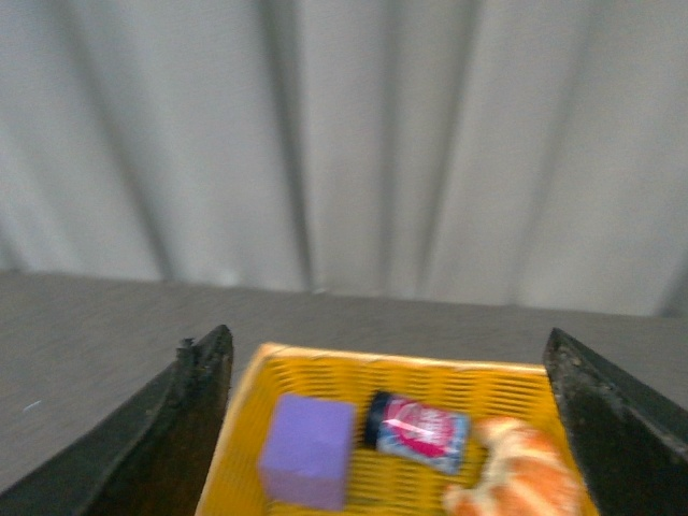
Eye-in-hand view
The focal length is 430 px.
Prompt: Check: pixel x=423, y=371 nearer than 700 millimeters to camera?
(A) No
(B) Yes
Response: B

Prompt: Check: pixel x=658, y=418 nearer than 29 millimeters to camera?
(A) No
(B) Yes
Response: A

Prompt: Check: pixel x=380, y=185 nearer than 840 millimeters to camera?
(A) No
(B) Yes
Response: B

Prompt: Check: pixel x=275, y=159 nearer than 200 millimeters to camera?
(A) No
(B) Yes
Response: A

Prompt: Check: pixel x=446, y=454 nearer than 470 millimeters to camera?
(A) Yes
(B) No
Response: A

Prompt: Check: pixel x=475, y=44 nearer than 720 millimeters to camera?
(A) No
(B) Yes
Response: B

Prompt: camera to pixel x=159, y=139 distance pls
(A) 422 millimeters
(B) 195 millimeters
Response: A

